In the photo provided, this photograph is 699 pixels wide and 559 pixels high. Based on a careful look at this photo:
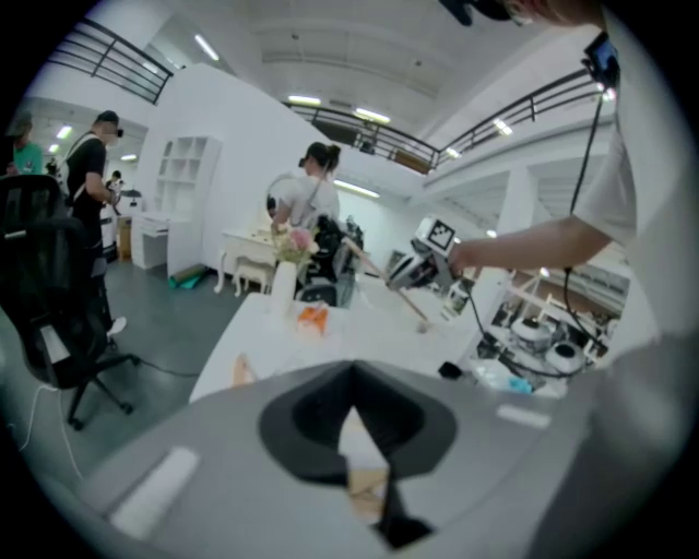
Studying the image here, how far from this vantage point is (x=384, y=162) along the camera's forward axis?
302.3 centimetres

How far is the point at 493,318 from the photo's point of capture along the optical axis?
129.5cm

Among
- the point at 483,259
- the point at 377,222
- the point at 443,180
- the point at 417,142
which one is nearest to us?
the point at 483,259

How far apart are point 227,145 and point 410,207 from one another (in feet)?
13.99

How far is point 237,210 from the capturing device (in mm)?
1853

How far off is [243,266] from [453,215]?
4.40 m

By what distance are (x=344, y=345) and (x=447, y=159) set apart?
432.0cm

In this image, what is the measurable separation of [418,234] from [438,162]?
4272 mm

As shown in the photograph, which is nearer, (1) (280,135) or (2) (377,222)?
(1) (280,135)

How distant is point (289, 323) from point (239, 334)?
0.561 feet

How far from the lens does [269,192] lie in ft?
6.00

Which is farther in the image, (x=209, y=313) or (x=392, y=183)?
(x=392, y=183)

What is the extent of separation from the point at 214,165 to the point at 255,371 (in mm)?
2760

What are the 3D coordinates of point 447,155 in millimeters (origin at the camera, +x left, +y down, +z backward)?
(-2156, -2813, -2870)

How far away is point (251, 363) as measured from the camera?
1.126 feet

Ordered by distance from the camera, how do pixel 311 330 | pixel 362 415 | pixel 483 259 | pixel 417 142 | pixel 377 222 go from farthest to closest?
pixel 377 222, pixel 417 142, pixel 311 330, pixel 483 259, pixel 362 415

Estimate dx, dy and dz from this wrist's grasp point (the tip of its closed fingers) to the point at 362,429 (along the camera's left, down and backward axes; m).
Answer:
(-0.014, 0.265, -0.168)

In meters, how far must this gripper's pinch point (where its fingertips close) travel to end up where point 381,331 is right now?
0.29

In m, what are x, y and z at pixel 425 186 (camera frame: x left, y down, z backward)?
(-1.627, -2.075, -3.160)

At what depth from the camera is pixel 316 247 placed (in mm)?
541

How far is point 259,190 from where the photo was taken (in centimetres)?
181.3

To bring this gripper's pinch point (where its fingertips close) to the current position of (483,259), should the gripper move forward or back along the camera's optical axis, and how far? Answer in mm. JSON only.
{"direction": "forward", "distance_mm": 199}

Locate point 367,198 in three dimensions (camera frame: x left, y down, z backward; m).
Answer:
(-0.423, -2.171, -4.072)

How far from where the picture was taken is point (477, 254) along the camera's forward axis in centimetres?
31.3

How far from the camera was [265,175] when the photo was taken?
176.1 centimetres

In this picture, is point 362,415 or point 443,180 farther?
point 443,180

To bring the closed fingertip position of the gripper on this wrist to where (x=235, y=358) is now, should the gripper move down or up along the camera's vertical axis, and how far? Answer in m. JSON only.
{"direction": "down", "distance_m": 0.141}
